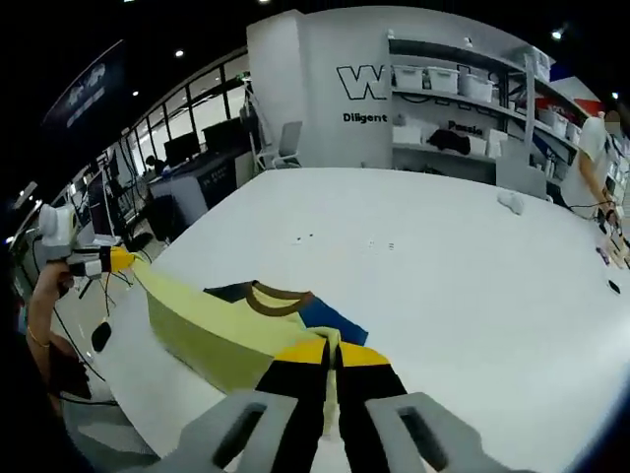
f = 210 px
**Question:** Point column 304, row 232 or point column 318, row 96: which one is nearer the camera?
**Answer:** point column 304, row 232

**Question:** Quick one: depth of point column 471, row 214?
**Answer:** roughly 0.55 metres

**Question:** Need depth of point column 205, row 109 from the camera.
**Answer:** roughly 2.78 metres

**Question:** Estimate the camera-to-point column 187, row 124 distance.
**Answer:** roughly 3.01 metres

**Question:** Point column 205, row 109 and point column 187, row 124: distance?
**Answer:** roughly 0.62 metres

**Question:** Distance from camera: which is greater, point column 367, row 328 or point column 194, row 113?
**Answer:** point column 194, row 113

